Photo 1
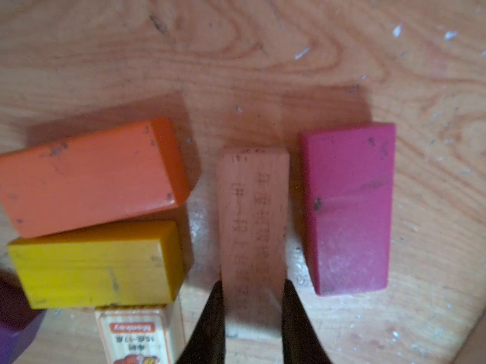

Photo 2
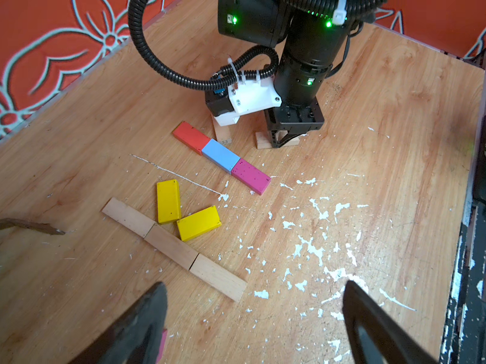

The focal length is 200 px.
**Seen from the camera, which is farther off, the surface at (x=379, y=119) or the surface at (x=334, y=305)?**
the surface at (x=379, y=119)

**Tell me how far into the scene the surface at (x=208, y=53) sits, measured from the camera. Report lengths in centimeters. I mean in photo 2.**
That's 44.0 cm.

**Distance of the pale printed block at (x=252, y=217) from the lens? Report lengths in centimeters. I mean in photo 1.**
Depth: 7.5 cm.

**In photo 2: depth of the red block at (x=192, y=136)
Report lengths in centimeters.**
About 35.0 cm.

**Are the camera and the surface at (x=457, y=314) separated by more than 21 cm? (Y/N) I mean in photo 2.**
Y

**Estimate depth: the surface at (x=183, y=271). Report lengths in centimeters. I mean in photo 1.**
About 9.6 cm from the camera.

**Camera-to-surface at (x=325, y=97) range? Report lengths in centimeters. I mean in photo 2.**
39.9 cm, roughly.

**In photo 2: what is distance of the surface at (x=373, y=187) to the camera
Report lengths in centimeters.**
Roughly 33.1 cm.

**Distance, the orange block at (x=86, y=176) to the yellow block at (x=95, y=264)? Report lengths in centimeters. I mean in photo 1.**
Best guess: 3.3 cm.

